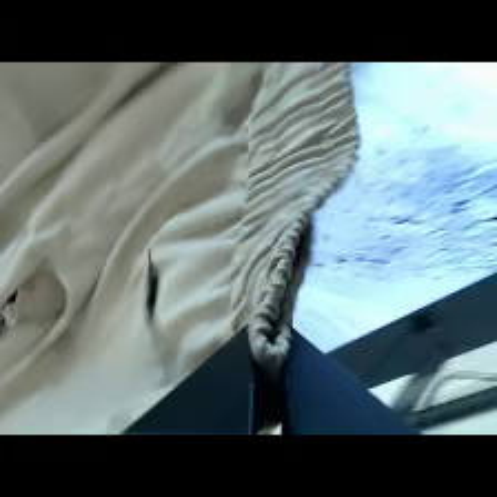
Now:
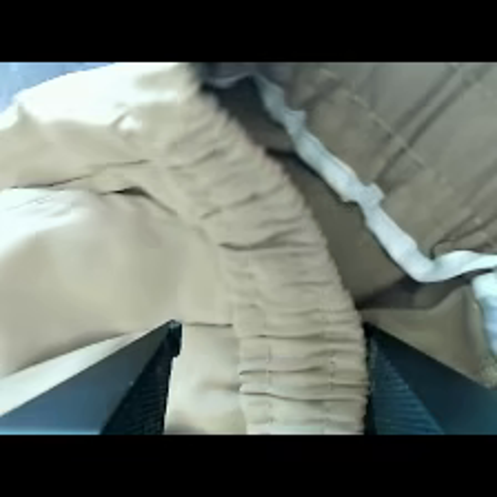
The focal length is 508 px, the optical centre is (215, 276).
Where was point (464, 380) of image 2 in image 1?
on the gripper
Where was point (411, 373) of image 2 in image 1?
on the gripper
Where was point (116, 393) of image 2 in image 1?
on the gripper
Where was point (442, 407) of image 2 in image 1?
on the gripper
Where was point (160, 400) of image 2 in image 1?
on the gripper
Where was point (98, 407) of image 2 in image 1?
on the gripper
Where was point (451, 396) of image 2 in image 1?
on the gripper
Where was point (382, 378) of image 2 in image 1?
on the gripper
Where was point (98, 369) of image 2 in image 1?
on the gripper
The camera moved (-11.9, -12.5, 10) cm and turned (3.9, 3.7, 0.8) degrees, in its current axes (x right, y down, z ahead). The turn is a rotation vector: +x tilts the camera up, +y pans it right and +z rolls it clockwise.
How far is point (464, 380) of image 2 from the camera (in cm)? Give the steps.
Same point in image 1: it moves with the camera, so can't triangulate
Depth: about 11.9 cm
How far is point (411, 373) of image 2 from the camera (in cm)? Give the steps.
Same point in image 1: it moves with the camera, so can't triangulate
Depth: about 12.6 cm
